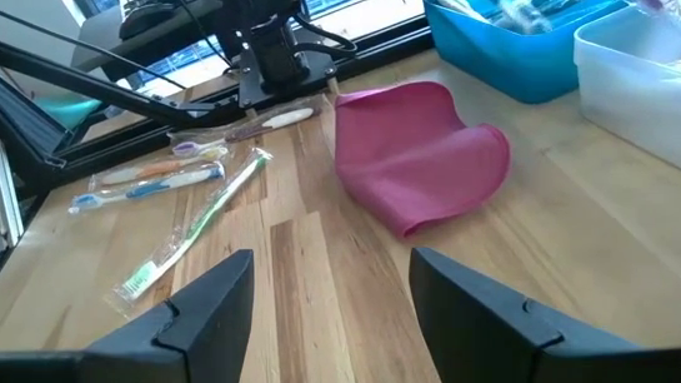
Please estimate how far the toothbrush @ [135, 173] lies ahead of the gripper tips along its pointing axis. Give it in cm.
38.2
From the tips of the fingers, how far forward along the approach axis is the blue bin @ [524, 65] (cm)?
25.2
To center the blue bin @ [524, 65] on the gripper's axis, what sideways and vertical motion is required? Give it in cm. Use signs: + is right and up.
17.2, 3.6
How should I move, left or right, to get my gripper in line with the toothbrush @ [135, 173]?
left
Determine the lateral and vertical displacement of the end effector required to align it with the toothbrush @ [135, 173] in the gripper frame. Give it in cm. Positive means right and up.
-21.6, -9.9
